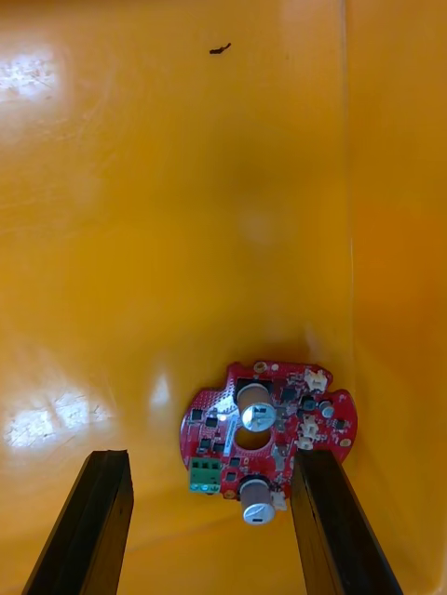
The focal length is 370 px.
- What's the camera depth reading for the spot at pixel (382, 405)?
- 0.176 meters
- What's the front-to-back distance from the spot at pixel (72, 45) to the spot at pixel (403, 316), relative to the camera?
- 0.030 meters
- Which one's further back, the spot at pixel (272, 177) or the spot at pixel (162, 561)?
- the spot at pixel (162, 561)
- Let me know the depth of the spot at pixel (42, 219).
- 0.132 meters
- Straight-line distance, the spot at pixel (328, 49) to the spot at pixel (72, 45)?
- 0.088 meters
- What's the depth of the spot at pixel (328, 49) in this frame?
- 0.131 meters
